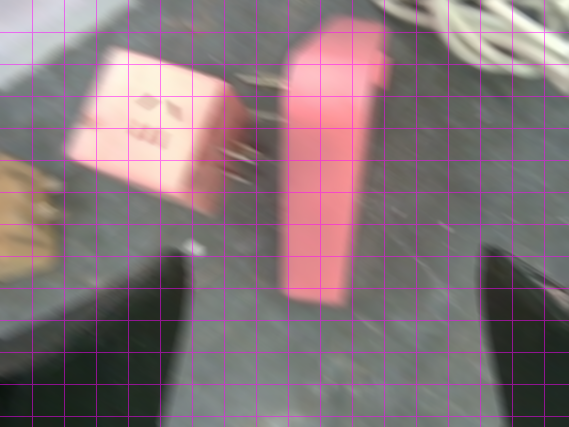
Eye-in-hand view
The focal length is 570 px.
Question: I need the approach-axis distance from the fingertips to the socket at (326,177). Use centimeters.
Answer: Still 6.3 cm.

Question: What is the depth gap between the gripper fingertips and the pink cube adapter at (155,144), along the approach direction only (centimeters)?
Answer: The pink cube adapter at (155,144): 10.1 cm.

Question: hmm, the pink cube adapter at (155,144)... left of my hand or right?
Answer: My answer: left.

